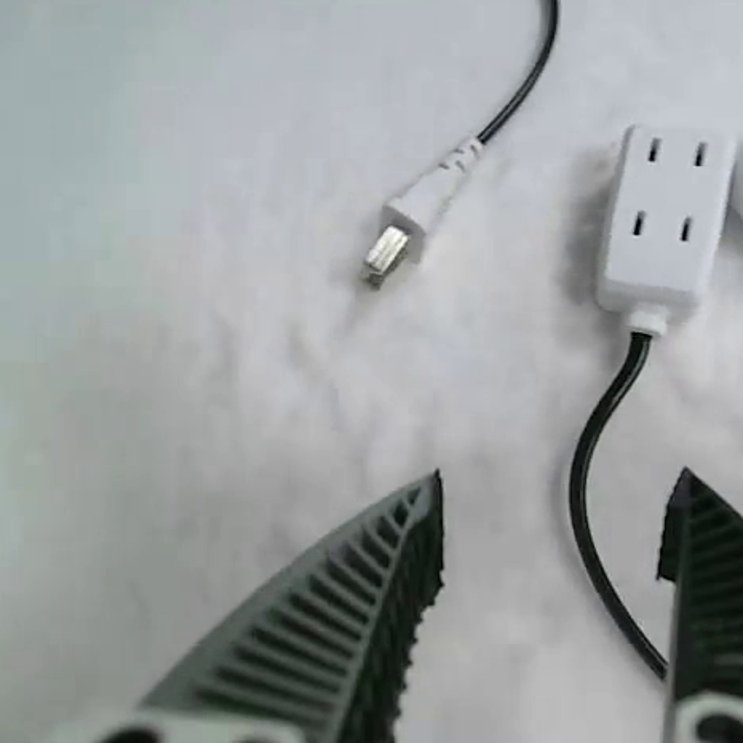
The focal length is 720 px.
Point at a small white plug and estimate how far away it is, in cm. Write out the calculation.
Location: (411, 214)
Edge pixels: (372, 283), (448, 153)
Apparent size = √((448 - 372)² + (283 - 153)²) = 151 px
Physical size ≈ 3.8 cm
Distance from the camera = focal length × physical size / apparent size = 720 × 3.8 / 151 = 18.1 cm
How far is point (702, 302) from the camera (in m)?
0.163
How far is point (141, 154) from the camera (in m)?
0.205
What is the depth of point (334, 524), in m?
0.170
